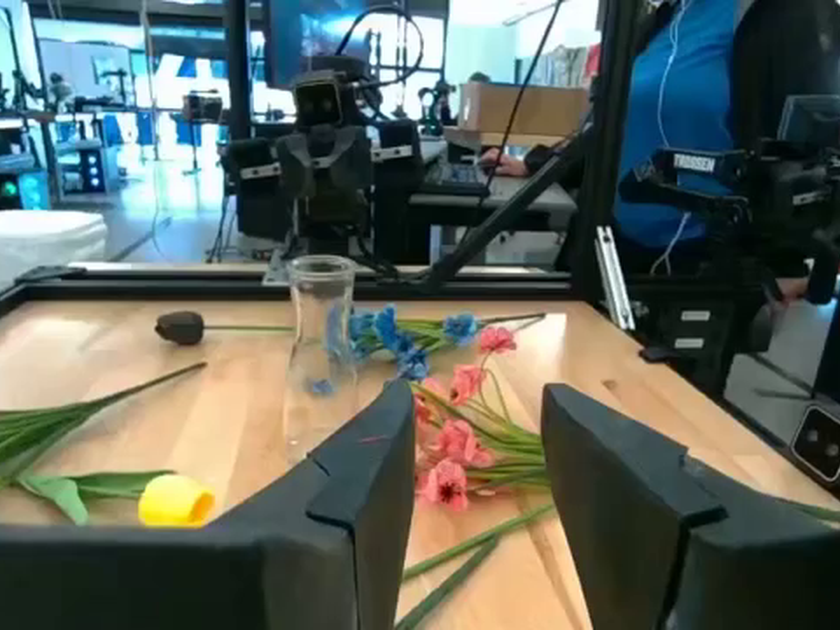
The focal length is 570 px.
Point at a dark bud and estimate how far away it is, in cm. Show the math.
Pixel: (177, 329)
Edge pixels: (156, 329), (203, 329)
Apparent span = 203 - 156 = 47 px
Actual span ≈ 4.6 cm
Distance from the camera = focal length * actual span / apparent span = 570 * 4.6 / 47 = 55.8 cm
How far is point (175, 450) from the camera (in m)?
0.42
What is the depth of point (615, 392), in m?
0.54
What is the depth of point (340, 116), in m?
0.57
